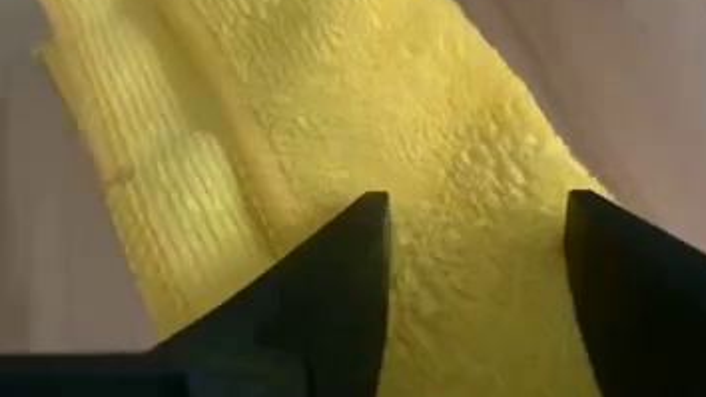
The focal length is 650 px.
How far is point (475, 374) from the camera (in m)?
0.100
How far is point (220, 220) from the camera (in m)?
0.116
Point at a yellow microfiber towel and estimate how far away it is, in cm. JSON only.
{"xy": [282, 78], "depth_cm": 13.3}
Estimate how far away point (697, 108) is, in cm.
16.1
